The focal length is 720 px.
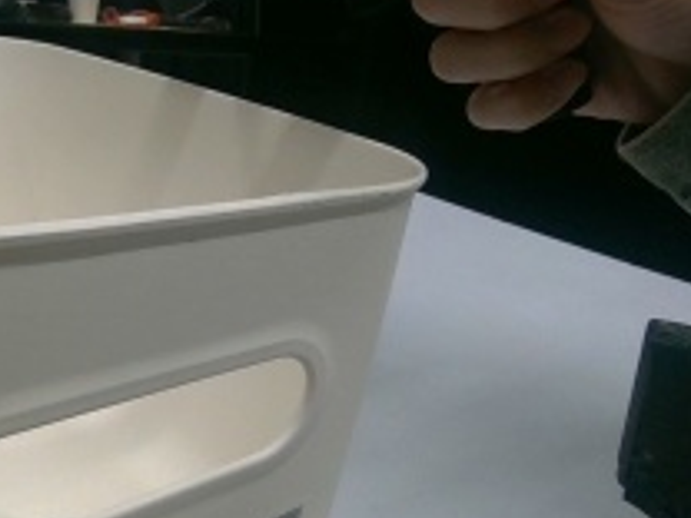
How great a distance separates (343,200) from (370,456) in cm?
19.9

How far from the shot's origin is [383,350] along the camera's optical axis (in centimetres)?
43.1

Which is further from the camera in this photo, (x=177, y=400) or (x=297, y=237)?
(x=177, y=400)

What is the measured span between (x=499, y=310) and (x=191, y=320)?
407mm

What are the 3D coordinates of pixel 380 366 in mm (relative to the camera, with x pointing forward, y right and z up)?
(412, 18, -61)

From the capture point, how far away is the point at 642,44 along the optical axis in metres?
0.271

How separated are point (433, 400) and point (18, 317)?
0.301 meters

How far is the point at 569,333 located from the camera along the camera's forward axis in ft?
1.670

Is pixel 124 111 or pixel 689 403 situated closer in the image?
pixel 689 403

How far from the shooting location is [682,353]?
0.081 m

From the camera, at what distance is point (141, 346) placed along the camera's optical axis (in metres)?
0.133

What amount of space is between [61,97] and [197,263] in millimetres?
222

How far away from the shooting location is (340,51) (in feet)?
4.654

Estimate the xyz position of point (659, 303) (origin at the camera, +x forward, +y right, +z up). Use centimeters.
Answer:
(59.2, 23.0, -3.5)

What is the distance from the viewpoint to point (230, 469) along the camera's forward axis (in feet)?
0.561

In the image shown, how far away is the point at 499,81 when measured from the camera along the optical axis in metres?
0.283

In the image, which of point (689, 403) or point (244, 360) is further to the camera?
point (244, 360)

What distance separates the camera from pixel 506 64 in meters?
0.274

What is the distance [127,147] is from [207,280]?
171 millimetres

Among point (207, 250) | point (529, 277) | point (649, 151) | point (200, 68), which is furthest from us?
point (200, 68)

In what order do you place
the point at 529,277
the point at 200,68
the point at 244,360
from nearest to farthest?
the point at 244,360
the point at 529,277
the point at 200,68

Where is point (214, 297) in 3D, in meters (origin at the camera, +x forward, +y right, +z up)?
(0.143, -0.027, -0.008)

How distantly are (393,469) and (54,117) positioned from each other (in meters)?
0.223
